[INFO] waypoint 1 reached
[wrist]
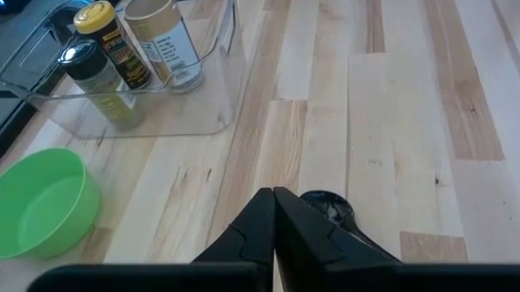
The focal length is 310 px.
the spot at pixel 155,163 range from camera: 343 mm
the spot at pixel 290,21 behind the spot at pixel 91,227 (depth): 144 mm
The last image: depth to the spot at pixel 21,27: 2650 mm
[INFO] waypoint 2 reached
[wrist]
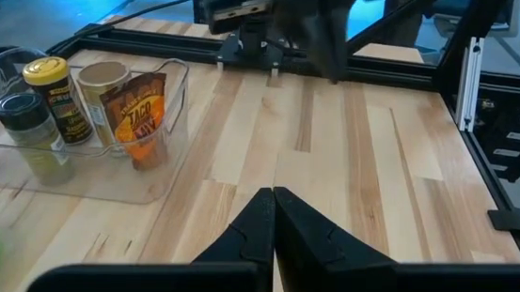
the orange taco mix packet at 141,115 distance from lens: 350 mm
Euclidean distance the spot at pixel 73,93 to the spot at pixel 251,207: 390 mm
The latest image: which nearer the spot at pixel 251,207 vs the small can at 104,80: the spot at pixel 251,207
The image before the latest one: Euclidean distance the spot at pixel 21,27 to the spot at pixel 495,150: 3524 mm
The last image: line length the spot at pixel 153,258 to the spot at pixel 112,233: 58 mm
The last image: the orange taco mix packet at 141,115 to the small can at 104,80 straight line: 55 mm
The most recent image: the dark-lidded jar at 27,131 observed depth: 306 mm
